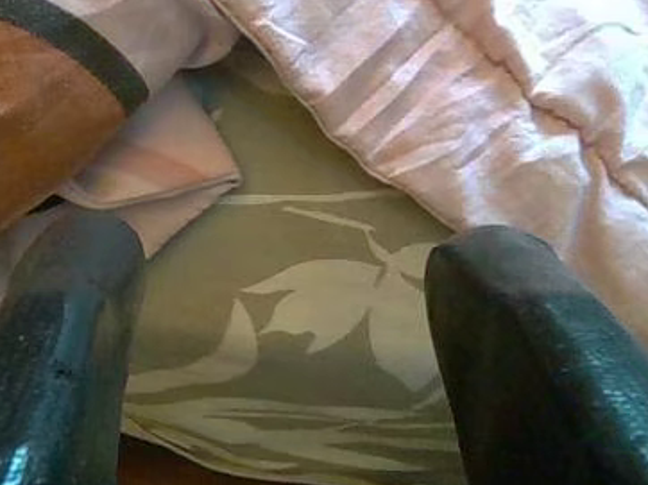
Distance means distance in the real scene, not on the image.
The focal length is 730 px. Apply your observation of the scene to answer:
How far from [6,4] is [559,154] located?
0.173m

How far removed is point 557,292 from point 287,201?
0.587 feet

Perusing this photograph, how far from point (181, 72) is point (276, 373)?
0.396 feet

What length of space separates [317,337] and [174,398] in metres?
0.082

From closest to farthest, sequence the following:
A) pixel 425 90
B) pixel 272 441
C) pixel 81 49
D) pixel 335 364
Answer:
1. pixel 81 49
2. pixel 425 90
3. pixel 335 364
4. pixel 272 441

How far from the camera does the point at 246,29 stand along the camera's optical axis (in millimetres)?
216

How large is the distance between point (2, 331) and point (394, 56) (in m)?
0.189

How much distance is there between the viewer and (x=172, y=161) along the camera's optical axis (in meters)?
0.234

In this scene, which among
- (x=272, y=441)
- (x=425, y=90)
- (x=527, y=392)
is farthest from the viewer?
(x=272, y=441)

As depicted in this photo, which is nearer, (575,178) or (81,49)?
(81,49)

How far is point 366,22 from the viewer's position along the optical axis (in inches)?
9.04

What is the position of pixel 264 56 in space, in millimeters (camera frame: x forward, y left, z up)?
(241, 21, 63)

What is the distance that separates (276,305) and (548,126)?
0.361 feet

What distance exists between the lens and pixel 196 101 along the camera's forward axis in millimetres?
237

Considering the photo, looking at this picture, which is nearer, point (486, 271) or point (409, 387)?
point (486, 271)

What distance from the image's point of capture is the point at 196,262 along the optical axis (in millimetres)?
255

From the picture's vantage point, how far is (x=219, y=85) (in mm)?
243

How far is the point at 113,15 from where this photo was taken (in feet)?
0.652

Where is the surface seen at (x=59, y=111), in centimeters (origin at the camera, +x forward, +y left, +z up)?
(19.9, 7.7, 3.8)

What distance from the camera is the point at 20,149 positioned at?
7.71 inches

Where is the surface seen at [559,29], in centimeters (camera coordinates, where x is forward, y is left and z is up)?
(24.7, -7.7, 7.1)

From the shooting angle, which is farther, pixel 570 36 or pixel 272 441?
pixel 272 441

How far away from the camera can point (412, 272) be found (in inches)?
10.09
